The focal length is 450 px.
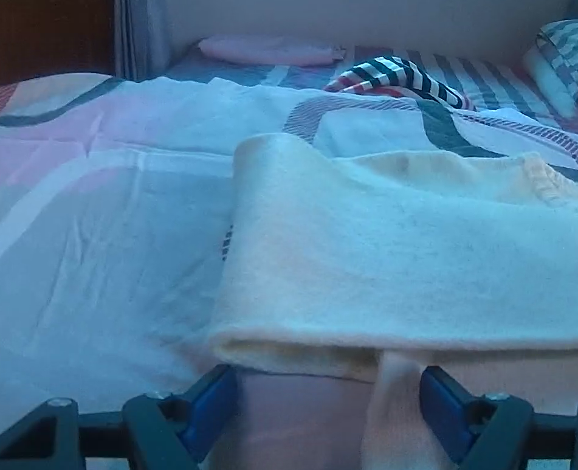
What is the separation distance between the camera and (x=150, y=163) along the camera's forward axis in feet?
0.875

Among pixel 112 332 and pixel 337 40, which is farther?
pixel 337 40

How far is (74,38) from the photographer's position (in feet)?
5.779

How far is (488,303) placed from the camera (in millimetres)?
163

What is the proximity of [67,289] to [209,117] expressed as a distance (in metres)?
0.191

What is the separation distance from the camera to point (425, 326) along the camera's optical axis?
0.150 m

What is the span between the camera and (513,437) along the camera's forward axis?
75 mm

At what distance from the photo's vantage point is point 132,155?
277 millimetres

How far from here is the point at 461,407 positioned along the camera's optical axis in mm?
102

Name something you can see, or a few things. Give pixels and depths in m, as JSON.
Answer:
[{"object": "cream fleece garment", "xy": [464, 253], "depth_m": 0.187}, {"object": "pink pillow", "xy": [269, 49], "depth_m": 1.479}]

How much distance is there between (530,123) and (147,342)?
0.358 meters

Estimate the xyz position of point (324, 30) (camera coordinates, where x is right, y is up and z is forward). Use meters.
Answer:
(0.125, 0.817, 1.670)

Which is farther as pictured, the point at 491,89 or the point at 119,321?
the point at 491,89

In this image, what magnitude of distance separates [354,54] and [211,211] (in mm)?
1500

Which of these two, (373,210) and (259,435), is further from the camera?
(373,210)

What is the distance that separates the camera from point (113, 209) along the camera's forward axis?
22.5 cm

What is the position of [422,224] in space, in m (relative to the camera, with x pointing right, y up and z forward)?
(0.060, 0.005, 0.200)

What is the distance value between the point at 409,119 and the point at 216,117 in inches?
5.88
